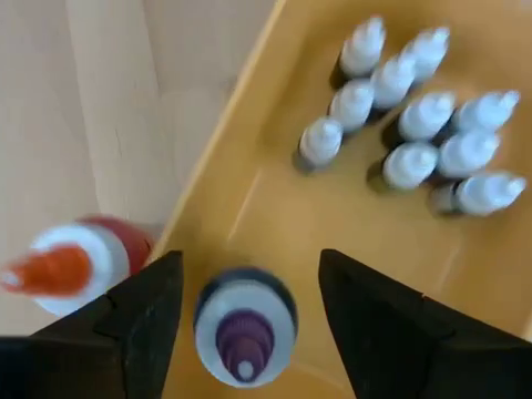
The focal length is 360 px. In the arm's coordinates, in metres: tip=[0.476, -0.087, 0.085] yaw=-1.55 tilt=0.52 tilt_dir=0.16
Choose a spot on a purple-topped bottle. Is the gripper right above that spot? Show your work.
Purple-topped bottle: pixel (243, 327)
Going straight down, the gripper lands at: (255, 266)
Gap right in the picture: about -0.003 m
Gap up in the picture: about -0.016 m
Picture right, in the arm's axes = (cos(yaw), sin(yaw)) = (cos(-1.55), sin(-1.55)) = (0.021, -1.000)
Picture up, in the arm's axes = (-sin(yaw), cos(yaw)) = (1.000, 0.021)
Move = gap right * picture right + gap up * picture up = -0.003 * (0.021, -1.000) + (-0.016) * (1.000, 0.021) = (-0.016, 0.003) m
New position = tip + move = (0.476, -0.087) + (-0.016, 0.003) = (0.460, -0.084) m
Distance to move = sqrt((-0.016)^2 + 0.003^2) = 0.016 m
Lined up (within 0.02 m)? 0.016 < 0.02, so yes
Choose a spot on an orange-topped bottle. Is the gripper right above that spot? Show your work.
Orange-topped bottle: pixel (64, 266)
Going straight down, the gripper lands at: (255, 266)
Gap right in the picture: about -0.053 m
Gap up in the picture: about 0.001 m
Picture right, in the arm's axes = (cos(yaw), sin(yaw)) = (cos(-1.55), sin(-1.55)) = (0.021, -1.000)
Picture up, in the arm's axes = (-sin(yaw), cos(yaw)) = (1.000, 0.021)
Move = gap right * picture right + gap up * picture up = -0.053 * (0.021, -1.000) + 0.001 * (1.000, 0.021) = (0.000, 0.053) m
New position = tip + move = (0.476, -0.087) + (0.000, 0.053) = (0.476, -0.034) m
Distance to move = sqrt(0.000^2 + 0.053^2) = 0.053 m
Lined up (within 0.02 m)? 0.053 >= 0.02, so no
